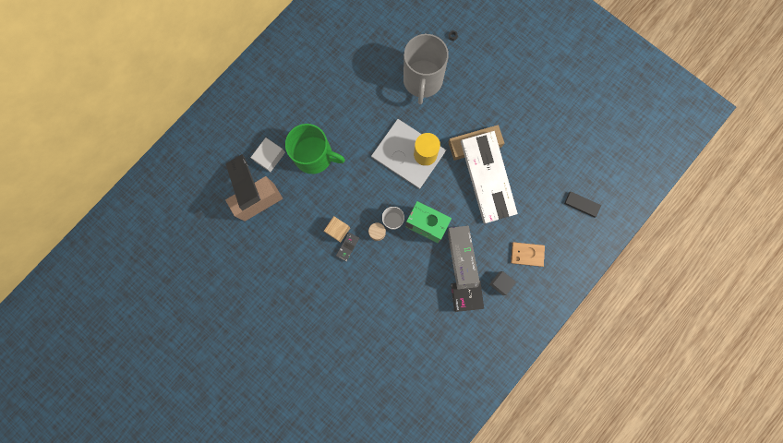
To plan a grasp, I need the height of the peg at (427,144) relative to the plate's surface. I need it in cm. 6.7
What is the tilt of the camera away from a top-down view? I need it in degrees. 9
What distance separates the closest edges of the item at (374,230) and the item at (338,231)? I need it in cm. 4.2
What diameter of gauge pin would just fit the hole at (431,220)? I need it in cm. 2.4
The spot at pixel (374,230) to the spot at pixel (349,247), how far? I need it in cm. 6.6
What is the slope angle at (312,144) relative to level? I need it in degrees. 0
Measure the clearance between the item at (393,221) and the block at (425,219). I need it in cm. 0.6
